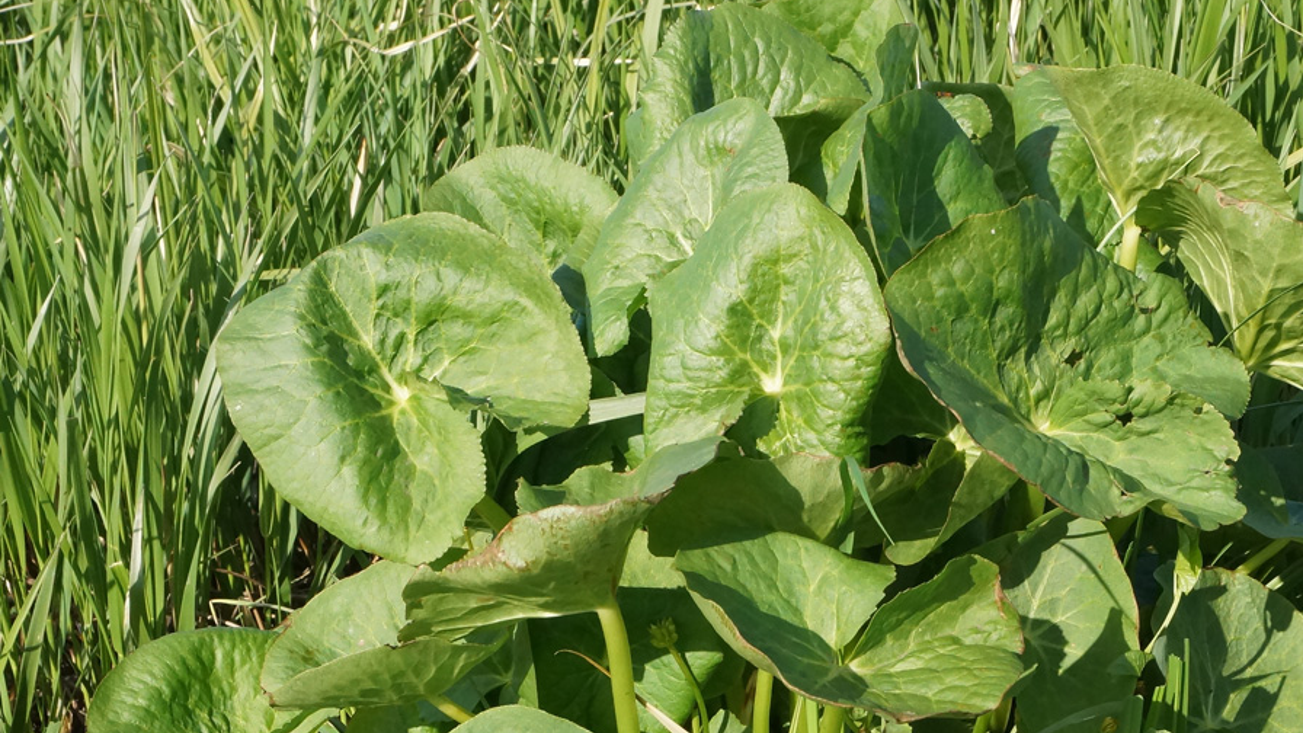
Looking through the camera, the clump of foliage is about 754 millimeters away.
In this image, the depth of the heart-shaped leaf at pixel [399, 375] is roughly 810 millimeters.
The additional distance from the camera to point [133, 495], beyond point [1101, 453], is 157 millimeters.
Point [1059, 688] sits 817 millimeters from the camera.
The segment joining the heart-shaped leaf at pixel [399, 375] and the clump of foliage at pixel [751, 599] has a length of 163 millimeters.
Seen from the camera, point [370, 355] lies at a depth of 806 millimeters.
